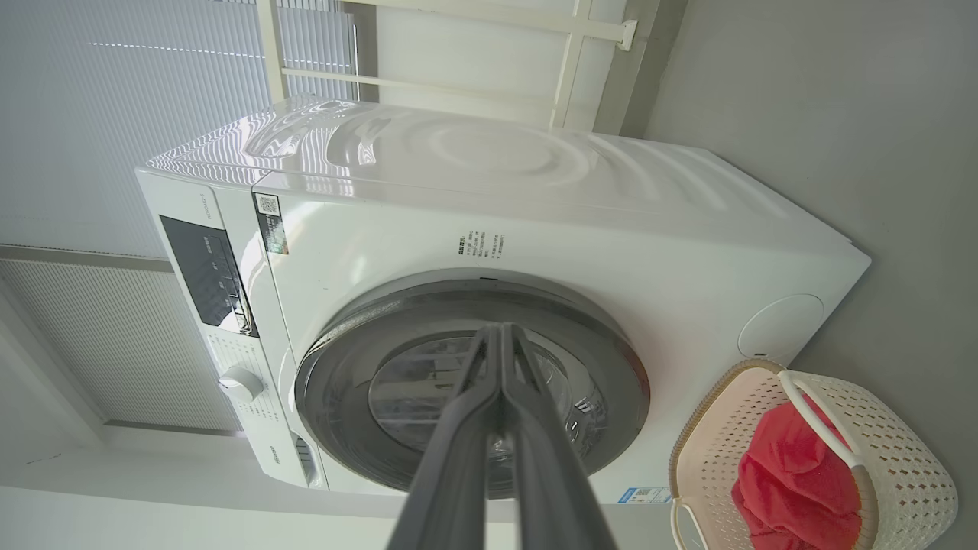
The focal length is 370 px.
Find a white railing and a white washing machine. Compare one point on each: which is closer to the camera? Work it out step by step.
White railing: pixel (571, 24), depth ~ 105.3 cm
White washing machine: pixel (375, 226), depth ~ 38.4 cm
Compare the depths: 38.4 < 105.3
Closer: white washing machine
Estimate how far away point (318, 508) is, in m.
1.794
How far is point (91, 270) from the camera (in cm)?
142.5
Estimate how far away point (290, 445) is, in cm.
61.8
